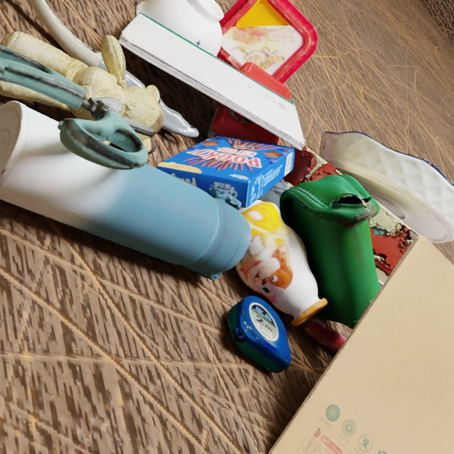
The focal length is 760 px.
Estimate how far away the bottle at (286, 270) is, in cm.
65.9
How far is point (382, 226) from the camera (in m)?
0.78
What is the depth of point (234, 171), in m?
0.70
